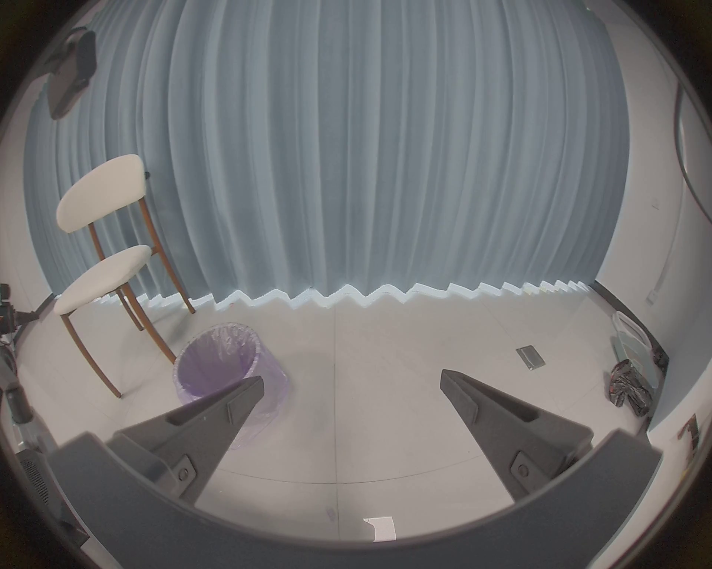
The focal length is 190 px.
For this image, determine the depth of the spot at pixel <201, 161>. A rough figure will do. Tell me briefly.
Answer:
The spot at pixel <201, 161> sits about 0.57 m away.
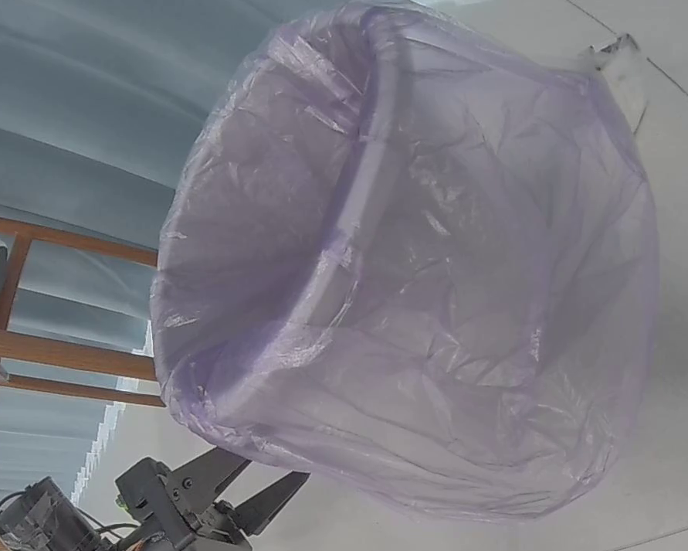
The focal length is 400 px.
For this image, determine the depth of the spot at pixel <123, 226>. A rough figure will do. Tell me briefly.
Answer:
The spot at pixel <123, 226> sits about 0.81 m away.
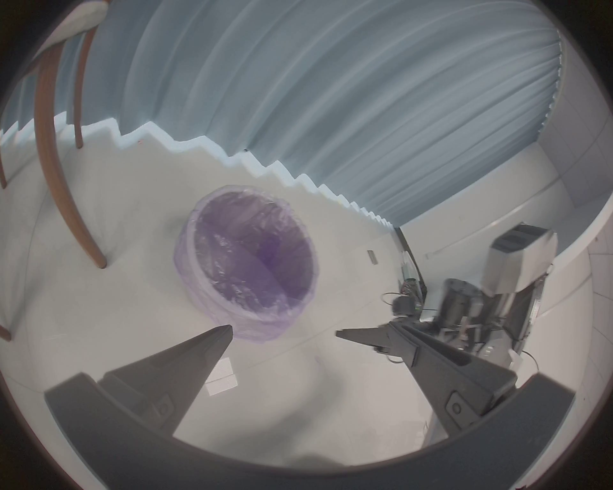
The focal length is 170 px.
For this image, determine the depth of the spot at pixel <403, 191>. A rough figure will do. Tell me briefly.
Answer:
The spot at pixel <403, 191> sits about 1.35 m away.
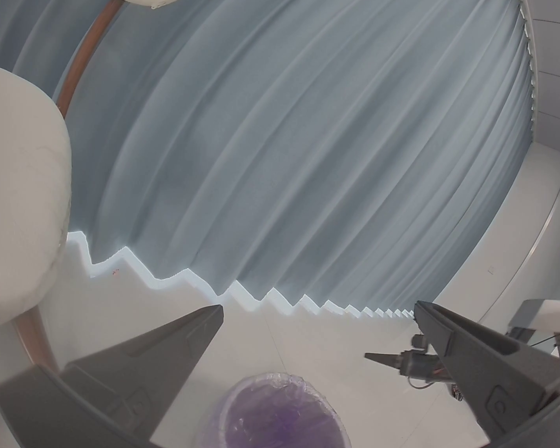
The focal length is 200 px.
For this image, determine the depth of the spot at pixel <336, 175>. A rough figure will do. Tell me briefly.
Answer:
The spot at pixel <336, 175> sits about 0.64 m away.
